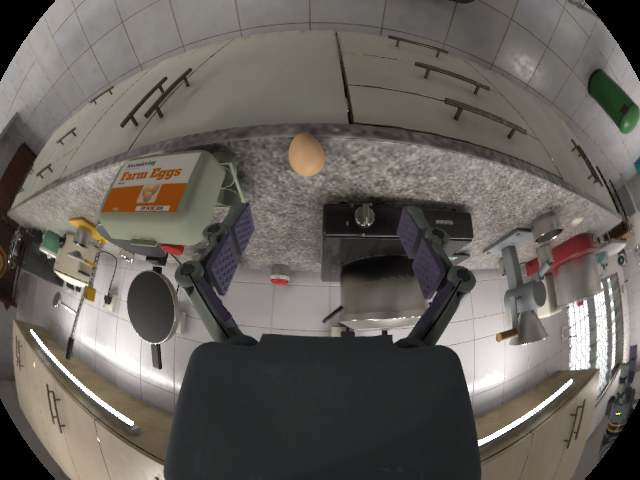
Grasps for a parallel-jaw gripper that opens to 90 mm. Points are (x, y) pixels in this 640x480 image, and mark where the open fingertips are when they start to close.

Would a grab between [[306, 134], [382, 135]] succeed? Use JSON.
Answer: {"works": false, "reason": "finger_hits_object"}

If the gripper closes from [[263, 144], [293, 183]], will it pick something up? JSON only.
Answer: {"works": false, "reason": "misses"}

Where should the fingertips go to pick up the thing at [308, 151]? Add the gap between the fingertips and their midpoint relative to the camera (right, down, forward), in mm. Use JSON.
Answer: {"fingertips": [[281, 145], [334, 149]], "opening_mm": 62, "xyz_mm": [-14, -108, 235]}

